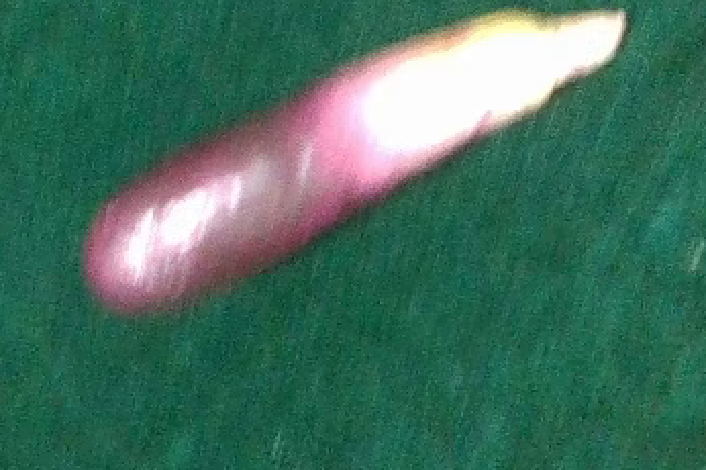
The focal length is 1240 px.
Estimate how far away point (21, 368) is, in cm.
41.7
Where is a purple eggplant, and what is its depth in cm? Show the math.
Position in the image: (321, 158)
Edges: (87, 283), (597, 12)
Apparent size = √((597 - 87)² + (283 - 12)²) = 578 px
True size ≈ 17.0 cm
Depth = focal length · true size / apparent size = 1240 · 17.0 / 578 = 36.5 cm
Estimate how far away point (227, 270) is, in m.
0.365
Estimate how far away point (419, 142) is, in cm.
35.5
